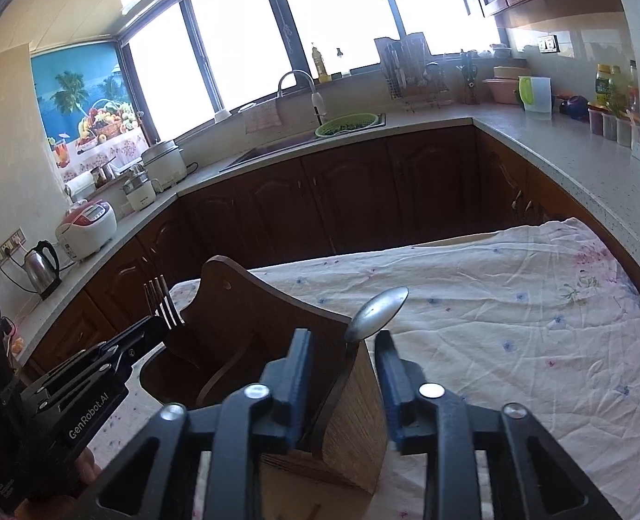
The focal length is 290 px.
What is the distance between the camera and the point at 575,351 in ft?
0.60

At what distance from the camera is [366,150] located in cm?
105.1

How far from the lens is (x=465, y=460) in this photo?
0.154ft

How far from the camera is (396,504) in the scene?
15.1 centimetres

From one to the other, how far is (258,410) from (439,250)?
35.6 centimetres

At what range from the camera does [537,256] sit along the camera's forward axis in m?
0.29

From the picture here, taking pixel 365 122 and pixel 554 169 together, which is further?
pixel 365 122

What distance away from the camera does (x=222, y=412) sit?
0.07 m

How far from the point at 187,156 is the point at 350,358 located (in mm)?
2097

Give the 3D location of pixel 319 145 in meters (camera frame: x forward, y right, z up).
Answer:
(1.076, -0.007, 0.455)

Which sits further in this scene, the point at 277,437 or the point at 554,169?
the point at 554,169

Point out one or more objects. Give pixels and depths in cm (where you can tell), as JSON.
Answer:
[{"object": "kettle", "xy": [43, 271]}, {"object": "floral tablecloth", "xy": [519, 339], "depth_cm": 22.6}, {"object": "metal spoon", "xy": [374, 312], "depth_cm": 11.7}, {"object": "brown wooden utensil holder", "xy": [240, 317], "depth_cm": 16.2}, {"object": "metal fork", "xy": [161, 298], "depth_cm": 18.1}]

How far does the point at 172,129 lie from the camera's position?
1.88 meters

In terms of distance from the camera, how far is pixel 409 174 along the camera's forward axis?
3.494 feet

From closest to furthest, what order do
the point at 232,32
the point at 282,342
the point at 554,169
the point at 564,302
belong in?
the point at 282,342 < the point at 564,302 < the point at 554,169 < the point at 232,32

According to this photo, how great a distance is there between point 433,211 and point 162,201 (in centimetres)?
132.1

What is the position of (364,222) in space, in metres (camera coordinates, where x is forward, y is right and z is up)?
(1.241, 0.196, 0.165)

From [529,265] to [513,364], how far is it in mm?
152
